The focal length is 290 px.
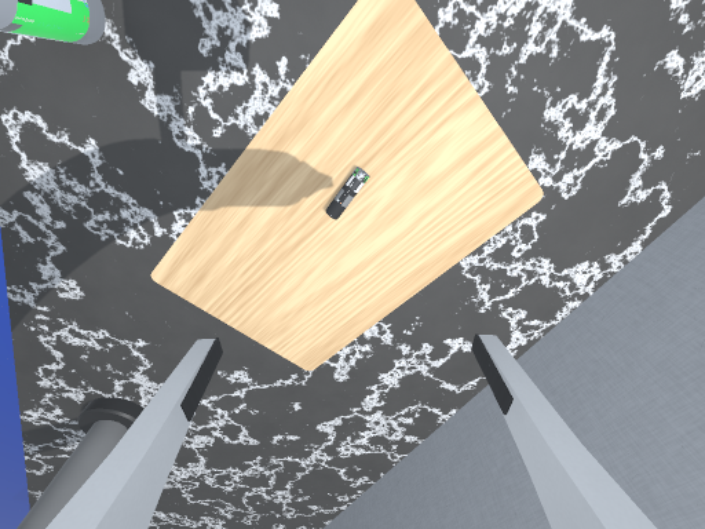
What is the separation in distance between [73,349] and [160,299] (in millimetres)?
154

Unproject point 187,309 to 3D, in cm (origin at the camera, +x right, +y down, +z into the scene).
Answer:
(-19.2, 5.2, 34.1)

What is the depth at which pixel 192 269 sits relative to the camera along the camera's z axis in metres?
0.31

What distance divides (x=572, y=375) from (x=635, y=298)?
0.16 meters

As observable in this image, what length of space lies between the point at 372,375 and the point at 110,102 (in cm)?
40.1

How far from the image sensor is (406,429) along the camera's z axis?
0.48 meters

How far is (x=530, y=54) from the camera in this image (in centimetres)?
22.2

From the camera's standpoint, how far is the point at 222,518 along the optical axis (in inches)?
25.58

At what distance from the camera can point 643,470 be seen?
0.39 metres

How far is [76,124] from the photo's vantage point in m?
0.24

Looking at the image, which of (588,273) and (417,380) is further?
(417,380)

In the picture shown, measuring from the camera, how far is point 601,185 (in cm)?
27.7

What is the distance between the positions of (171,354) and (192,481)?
1.157ft

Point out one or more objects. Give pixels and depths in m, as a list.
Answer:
- battery (347,193): 0.259 m

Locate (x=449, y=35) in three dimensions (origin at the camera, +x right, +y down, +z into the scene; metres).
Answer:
(0.071, -0.168, 0.215)

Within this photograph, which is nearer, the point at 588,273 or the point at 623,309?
the point at 588,273

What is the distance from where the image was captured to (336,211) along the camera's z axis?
26.8 centimetres

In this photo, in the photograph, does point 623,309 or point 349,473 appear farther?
point 349,473
